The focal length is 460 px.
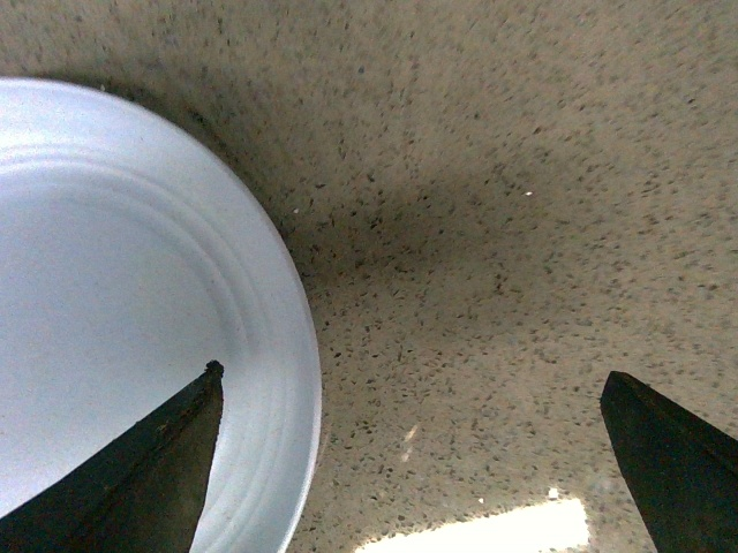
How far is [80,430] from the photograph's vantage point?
0.526 feet

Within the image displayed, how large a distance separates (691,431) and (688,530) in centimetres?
1.6

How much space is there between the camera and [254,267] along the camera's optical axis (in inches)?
5.86

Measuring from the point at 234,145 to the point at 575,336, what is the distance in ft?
0.476

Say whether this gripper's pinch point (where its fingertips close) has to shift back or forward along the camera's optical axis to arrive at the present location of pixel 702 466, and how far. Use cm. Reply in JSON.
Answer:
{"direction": "back", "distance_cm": 2.7}

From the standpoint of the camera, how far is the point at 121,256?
164 mm

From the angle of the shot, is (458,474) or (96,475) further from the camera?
(458,474)

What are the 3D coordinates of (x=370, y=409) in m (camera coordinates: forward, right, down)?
(0.168, 0.000, 0.047)

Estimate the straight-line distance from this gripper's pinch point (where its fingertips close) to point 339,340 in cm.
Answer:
7.1

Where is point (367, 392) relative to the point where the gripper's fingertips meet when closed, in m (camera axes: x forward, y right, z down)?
(0.068, -0.009, 0.018)

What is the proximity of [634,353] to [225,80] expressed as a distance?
0.183m

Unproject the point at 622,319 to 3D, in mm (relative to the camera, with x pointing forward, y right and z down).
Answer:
(169, 94, 14)

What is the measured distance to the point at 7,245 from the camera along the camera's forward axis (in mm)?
163

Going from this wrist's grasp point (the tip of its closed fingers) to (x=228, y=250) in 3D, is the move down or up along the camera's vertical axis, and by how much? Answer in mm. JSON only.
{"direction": "up", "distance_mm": 33}

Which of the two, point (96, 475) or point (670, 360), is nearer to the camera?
point (96, 475)

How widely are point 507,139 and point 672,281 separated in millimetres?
81

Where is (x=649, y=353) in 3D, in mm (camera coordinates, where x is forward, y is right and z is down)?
(168, 104, 26)

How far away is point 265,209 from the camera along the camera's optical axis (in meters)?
0.169

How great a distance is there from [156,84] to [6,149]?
0.179 ft

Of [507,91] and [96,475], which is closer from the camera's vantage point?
[96,475]

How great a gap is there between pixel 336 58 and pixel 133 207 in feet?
0.301

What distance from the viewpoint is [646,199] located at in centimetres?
17.0

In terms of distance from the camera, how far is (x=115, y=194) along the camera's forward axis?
0.161m

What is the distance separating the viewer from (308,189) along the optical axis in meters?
0.170

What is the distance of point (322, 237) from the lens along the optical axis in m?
0.170
